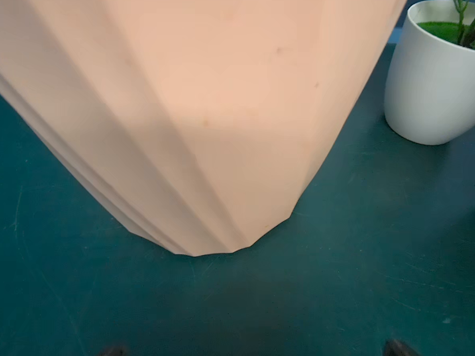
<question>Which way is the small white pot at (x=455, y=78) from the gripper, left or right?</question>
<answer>right</answer>
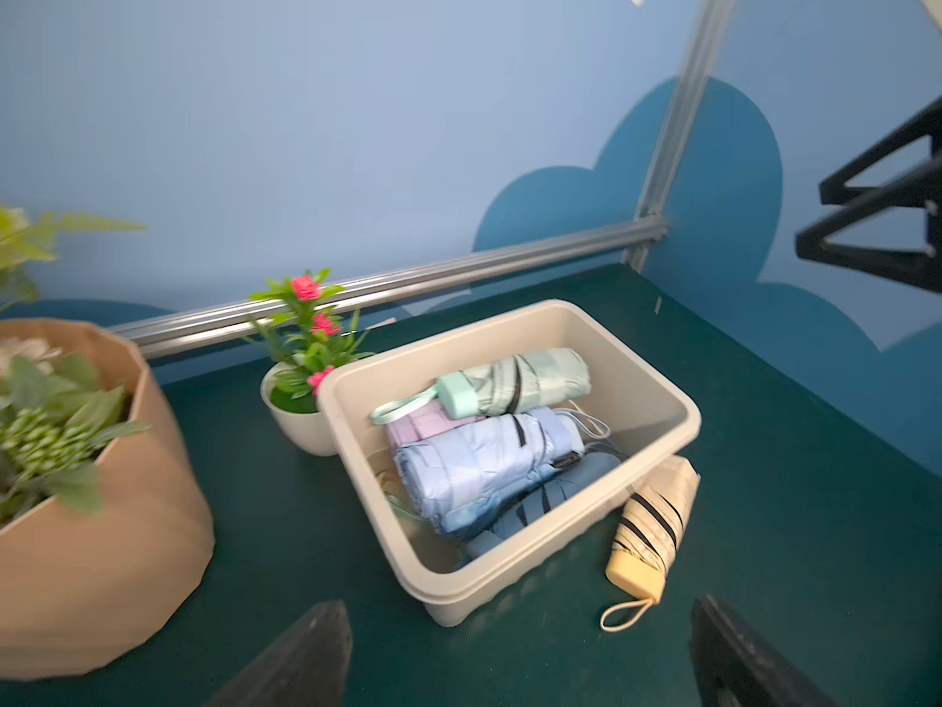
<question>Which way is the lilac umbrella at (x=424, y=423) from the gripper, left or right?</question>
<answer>left</answer>
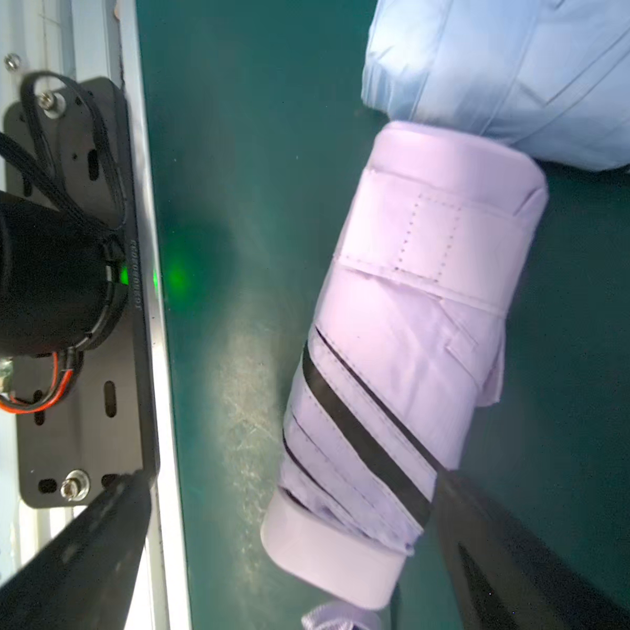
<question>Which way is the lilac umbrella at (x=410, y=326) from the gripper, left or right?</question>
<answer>right</answer>
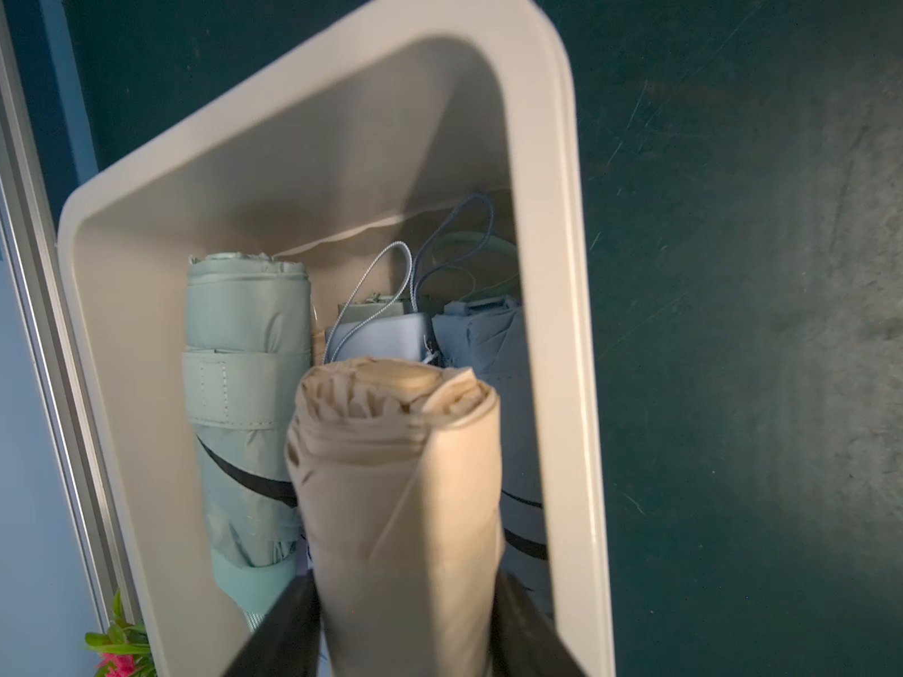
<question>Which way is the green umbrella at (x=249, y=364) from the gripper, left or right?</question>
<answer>left</answer>
